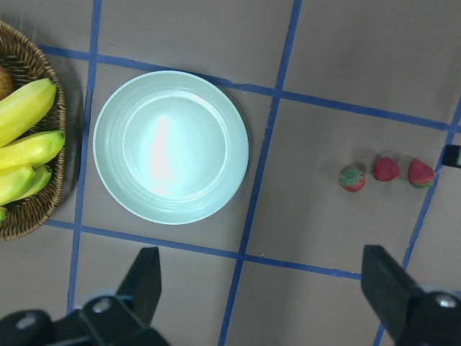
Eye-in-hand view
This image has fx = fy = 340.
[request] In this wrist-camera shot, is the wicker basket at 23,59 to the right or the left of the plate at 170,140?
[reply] left
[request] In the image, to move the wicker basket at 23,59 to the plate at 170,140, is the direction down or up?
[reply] down
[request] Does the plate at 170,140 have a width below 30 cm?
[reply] yes
